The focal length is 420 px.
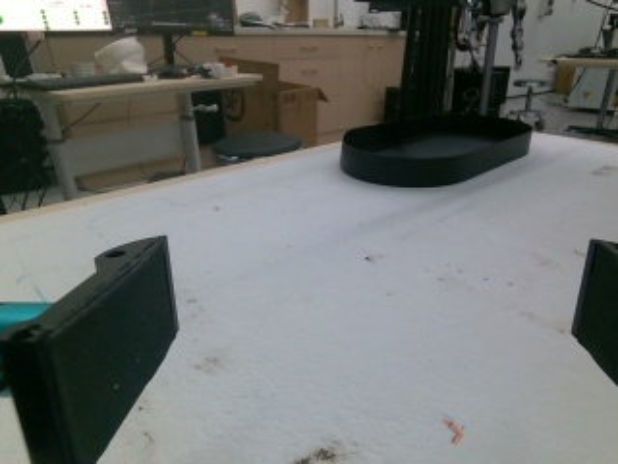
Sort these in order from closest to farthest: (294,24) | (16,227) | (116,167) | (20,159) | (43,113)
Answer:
(16,227), (43,113), (116,167), (20,159), (294,24)

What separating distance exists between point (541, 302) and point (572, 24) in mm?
4411

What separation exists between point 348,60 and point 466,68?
1.141 meters

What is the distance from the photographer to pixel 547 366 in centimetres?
18.3

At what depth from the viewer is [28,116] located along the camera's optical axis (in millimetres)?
2120

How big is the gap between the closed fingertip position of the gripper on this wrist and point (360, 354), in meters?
0.097

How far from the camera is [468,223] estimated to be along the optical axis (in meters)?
0.327

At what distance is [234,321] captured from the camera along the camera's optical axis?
22.2cm

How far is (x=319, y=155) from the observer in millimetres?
522

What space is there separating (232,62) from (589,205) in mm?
2321

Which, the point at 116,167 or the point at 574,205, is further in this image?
the point at 116,167

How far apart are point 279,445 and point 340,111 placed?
318.8 centimetres

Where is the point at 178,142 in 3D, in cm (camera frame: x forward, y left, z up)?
(207.3, 62.8, 43.7)

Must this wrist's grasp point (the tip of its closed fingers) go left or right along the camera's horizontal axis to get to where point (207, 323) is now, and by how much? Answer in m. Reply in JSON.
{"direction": "left", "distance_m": 0.068}

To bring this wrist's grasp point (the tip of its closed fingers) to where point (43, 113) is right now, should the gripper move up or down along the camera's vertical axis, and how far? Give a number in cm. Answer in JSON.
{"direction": "up", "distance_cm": 43.6}

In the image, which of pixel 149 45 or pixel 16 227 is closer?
pixel 16 227

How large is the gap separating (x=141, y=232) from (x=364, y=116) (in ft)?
10.515

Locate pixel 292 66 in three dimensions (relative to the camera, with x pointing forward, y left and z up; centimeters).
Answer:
(278.5, 10.3, 109.5)

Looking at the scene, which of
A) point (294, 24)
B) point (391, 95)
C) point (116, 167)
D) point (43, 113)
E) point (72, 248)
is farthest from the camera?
point (391, 95)

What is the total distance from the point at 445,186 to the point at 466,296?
0.197 meters

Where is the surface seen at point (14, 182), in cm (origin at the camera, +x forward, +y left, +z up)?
(218.8, 148.1, 24.9)

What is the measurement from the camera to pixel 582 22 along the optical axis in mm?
3497

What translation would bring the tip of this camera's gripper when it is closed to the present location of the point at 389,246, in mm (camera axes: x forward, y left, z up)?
(184, -41, -3)

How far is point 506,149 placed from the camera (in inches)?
18.50

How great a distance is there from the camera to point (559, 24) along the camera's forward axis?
362.0cm

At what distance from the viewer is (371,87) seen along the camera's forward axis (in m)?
3.288

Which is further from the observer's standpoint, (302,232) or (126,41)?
(126,41)
